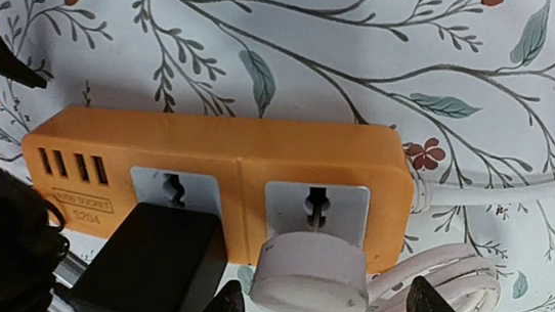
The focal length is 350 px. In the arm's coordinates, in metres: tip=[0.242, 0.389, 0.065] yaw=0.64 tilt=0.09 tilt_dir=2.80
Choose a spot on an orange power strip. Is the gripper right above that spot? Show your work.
Orange power strip: pixel (81, 156)
Where the gripper would land: (325, 295)
Error right in the image ≈ -0.094 m
Error up in the image ≈ 0.031 m
Image right, in the arm's axes = (cos(yaw), sin(yaw)) = (cos(0.64), sin(0.64)) = (0.802, 0.597)
Image up, in the arm's axes = (-sin(yaw), cos(yaw)) = (-0.597, 0.802)
Move = error right · image right + error up · image up = -0.094 · (0.802, 0.597) + 0.031 · (-0.597, 0.802) = (-0.094, -0.031) m
Goal = tip + move = (0.242, 0.389) + (-0.094, -0.031) = (0.148, 0.358) m
Length of the move = √((-0.094)² + (-0.031)²) = 0.099 m
Lined up (within 0.02 m)? 0.099 ≥ 0.02, so no
